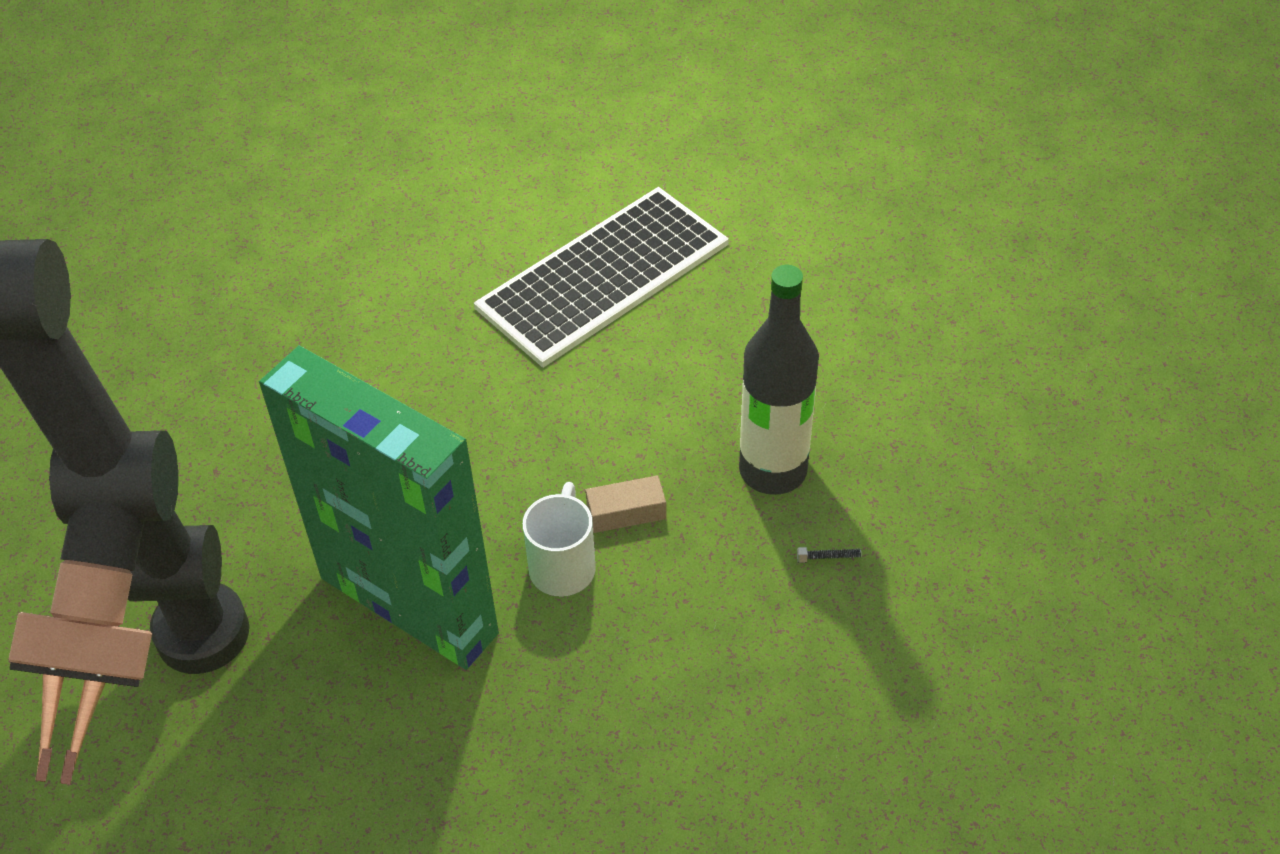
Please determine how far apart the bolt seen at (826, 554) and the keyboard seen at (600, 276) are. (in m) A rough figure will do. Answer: 0.5
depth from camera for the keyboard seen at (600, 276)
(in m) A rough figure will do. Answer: 1.9
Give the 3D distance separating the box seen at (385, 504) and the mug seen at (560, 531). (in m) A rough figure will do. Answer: 0.3
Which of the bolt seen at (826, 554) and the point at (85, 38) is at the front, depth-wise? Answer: bolt seen at (826, 554)
